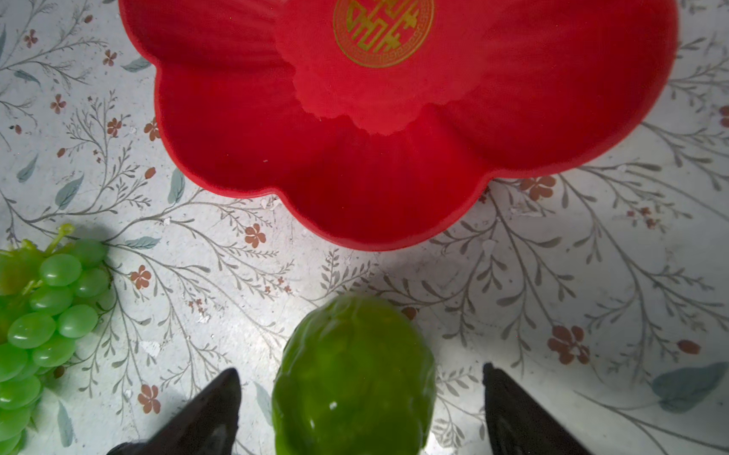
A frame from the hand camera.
- distance from camera to the bumpy lime-green fruit at (352, 388): 9.7 cm.
- more distant of point (465, 230) / point (130, 374): Point (130, 374).
- depth at the red flower-shaped fruit bowl at (235, 105): 15.3 cm.
- depth reading for point (191, 96): 14.1 cm.
- deeper of point (570, 349) and point (585, 96): Point (570, 349).
- point (247, 170) distance from lens: 13.7 cm.
- distance from camera to point (644, 436): 13.4 cm.
